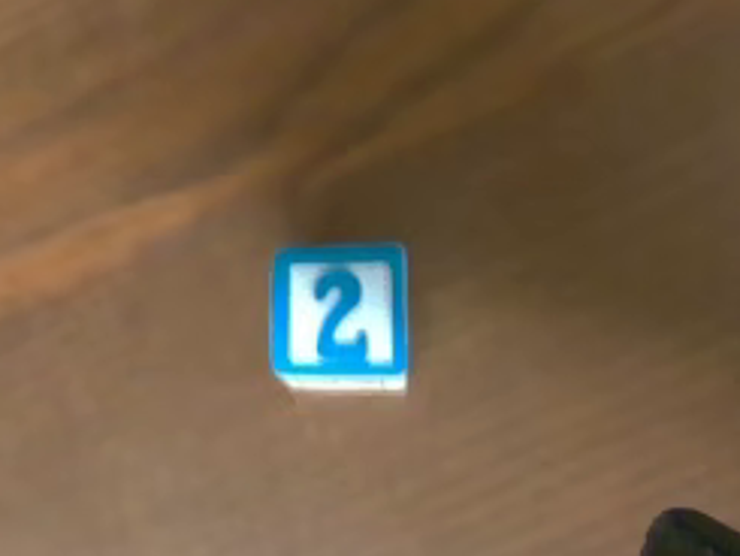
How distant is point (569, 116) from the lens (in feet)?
0.849

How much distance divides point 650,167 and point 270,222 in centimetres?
9.3

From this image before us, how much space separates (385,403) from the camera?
0.807 feet

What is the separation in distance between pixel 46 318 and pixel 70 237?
0.91 inches

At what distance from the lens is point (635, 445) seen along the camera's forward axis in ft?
0.798

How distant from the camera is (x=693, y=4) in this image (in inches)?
10.37

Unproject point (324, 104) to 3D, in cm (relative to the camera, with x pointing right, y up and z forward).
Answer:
(-1.3, 4.6, 26.2)

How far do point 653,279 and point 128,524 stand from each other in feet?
0.458

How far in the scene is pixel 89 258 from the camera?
0.839 feet

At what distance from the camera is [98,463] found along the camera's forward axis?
24.5 cm

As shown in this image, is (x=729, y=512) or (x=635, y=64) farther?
(x=635, y=64)

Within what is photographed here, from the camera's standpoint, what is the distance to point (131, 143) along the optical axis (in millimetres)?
262

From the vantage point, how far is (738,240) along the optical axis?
0.251 m

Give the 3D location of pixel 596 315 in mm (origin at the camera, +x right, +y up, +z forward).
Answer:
(51, -8, 249)

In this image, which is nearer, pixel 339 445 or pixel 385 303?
pixel 385 303

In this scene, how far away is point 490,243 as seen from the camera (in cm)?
25.3

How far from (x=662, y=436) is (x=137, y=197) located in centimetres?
13.9

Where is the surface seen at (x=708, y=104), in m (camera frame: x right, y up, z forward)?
(0.079, 0.042, 0.258)

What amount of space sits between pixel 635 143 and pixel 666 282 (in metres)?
0.035

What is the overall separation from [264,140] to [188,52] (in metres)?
0.034

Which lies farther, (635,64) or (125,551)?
(635,64)
